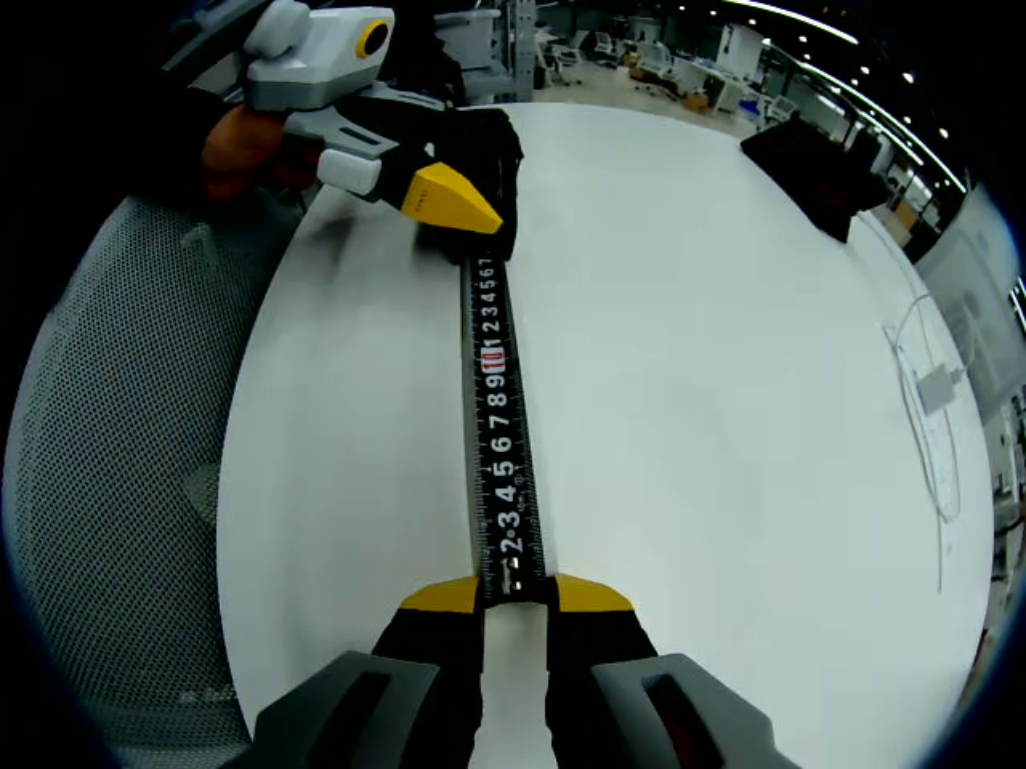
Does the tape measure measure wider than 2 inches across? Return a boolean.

false

